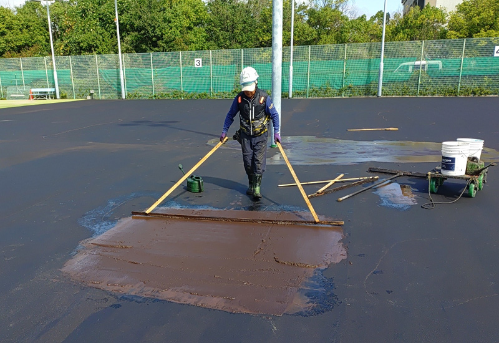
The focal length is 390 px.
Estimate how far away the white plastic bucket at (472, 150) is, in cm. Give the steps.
Opposite edges: (456, 140), (484, 140)
Actual span ≈ 37.5 cm
Span in the image = 484 - 456 = 28 px
Distance = focal length × actual span / span in the image = 390 × 37.5 / 28 = 522.3 cm
